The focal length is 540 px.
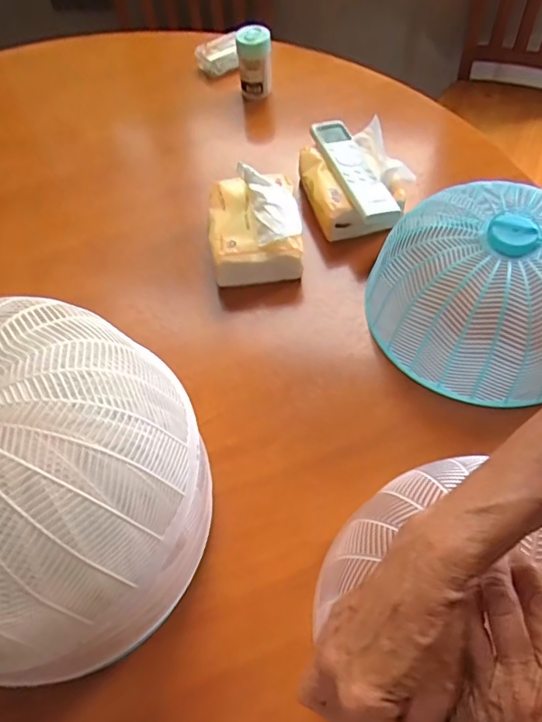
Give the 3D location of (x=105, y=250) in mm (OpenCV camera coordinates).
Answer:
(-198, -132, 650)

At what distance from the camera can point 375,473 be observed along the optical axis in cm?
48.4

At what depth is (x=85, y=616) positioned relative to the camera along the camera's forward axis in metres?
0.330

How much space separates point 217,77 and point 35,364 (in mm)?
653

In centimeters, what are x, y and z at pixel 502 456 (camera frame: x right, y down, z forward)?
(12.9, 5.3, 30.4)

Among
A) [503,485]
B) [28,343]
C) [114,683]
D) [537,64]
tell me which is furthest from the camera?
[537,64]

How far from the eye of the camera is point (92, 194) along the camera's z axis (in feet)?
2.303

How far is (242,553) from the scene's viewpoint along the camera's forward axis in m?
0.458

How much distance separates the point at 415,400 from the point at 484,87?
1.079 metres

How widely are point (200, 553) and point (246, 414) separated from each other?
0.138 meters

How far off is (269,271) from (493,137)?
0.918m

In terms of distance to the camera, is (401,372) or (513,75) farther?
(513,75)

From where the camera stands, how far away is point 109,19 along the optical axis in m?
1.367

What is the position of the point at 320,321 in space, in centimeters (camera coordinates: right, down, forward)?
(5.2, -4.1, 57.2)

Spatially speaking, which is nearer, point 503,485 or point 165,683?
point 503,485

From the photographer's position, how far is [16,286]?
640 mm

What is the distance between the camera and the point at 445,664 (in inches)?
10.68

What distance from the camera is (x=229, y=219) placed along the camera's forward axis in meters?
0.598

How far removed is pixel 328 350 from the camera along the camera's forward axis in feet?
1.808

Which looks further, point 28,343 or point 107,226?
point 107,226

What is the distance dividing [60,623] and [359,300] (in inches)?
16.12

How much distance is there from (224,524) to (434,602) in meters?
0.233

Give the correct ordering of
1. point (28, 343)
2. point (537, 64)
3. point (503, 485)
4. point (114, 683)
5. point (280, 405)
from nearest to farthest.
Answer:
point (503, 485)
point (28, 343)
point (114, 683)
point (280, 405)
point (537, 64)
